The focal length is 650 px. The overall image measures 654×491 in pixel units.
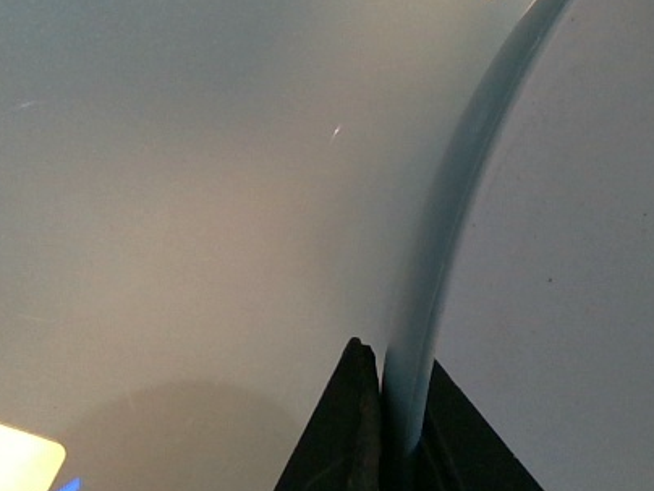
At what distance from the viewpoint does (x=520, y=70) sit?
0.275 ft

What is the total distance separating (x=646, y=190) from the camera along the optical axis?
0.139 meters

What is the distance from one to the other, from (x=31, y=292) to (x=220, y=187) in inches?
4.41

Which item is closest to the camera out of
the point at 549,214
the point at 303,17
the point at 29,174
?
the point at 549,214

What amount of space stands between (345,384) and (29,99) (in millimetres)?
270

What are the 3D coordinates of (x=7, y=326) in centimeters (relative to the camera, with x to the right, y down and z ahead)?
(-14.9, 3.7, 29.9)

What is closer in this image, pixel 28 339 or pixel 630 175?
pixel 630 175

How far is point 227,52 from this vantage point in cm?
35.7

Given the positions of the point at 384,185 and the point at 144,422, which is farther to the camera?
the point at 384,185

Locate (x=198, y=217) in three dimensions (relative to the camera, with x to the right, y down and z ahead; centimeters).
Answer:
(-7.0, -1.5, 35.3)

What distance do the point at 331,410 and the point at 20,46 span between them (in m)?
0.280

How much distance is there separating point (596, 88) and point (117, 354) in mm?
274

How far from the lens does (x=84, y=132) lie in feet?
1.031

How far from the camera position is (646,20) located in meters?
0.130

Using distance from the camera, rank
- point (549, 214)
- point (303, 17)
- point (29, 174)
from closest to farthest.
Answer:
1. point (549, 214)
2. point (29, 174)
3. point (303, 17)

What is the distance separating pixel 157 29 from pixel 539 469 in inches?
11.28

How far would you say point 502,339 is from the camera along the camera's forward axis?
123 mm

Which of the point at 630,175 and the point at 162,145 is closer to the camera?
the point at 630,175

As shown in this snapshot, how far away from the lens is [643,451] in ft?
0.505

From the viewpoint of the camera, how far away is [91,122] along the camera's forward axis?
12.44 inches

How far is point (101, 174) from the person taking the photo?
32.1cm

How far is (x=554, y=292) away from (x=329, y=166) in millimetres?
284

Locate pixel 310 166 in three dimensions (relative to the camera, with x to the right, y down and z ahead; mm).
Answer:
(-10, -49, 394)
